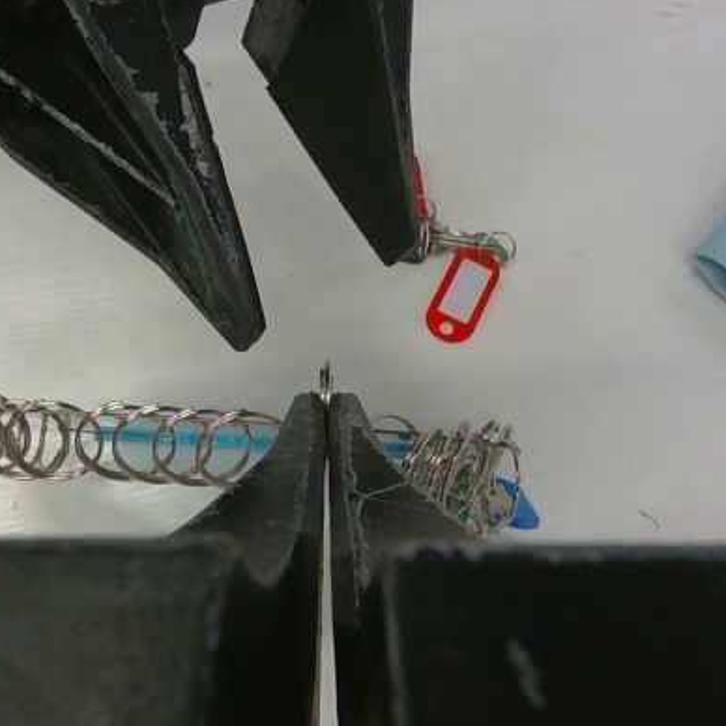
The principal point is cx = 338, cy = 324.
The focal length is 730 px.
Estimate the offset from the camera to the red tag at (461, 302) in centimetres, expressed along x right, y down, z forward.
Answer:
(5.4, -1.0, 32.0)
